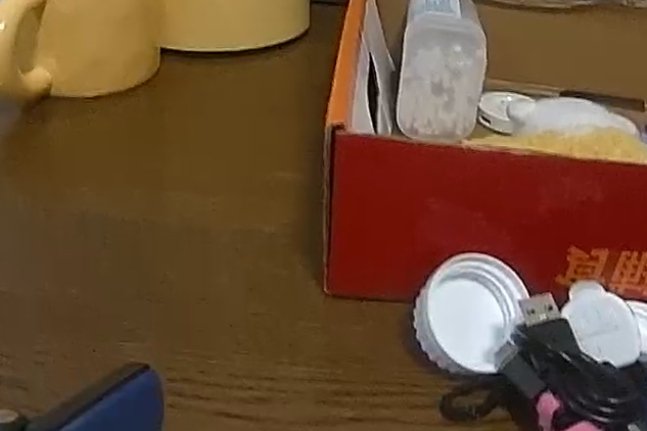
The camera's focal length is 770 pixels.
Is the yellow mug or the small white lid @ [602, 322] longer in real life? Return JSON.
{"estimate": "yellow mug"}
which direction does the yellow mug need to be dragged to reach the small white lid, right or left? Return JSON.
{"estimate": "right"}
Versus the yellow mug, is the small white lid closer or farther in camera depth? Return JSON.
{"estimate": "closer"}
